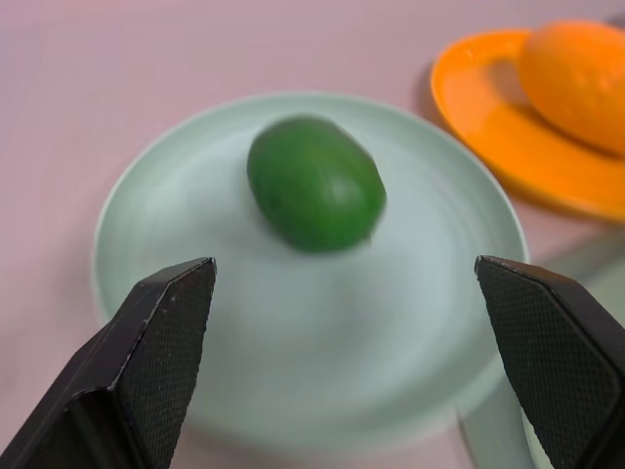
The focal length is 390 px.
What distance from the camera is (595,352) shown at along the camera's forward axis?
61mm

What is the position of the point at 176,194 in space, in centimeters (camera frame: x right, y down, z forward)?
(-7.2, -2.2, 20.5)

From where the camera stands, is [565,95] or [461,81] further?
[461,81]

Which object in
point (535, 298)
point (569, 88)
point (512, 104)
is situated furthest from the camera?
point (512, 104)

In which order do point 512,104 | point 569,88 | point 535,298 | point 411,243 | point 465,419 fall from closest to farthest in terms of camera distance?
point 535,298
point 465,419
point 411,243
point 569,88
point 512,104

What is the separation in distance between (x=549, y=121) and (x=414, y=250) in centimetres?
15.5

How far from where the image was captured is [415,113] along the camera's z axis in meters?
0.262

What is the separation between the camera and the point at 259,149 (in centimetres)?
17.6

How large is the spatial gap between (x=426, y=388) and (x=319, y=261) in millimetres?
72

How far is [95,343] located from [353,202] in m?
0.114

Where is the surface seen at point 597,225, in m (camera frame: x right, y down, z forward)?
(0.155, -0.006, 0.209)

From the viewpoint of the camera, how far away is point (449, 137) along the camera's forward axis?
0.716 ft

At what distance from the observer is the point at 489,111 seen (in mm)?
262

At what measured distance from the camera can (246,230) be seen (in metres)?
0.196

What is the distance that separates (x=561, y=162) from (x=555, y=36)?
7.8 cm

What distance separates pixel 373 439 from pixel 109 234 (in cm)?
14.1

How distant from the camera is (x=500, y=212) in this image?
0.618 feet

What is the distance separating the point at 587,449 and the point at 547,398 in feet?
0.036

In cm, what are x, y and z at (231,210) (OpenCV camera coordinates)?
(-4.2, -1.4, 20.3)

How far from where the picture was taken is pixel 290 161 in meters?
0.164

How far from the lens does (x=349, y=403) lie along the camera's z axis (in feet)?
0.490

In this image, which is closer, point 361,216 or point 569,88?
point 361,216

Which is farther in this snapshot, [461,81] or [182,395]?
[461,81]
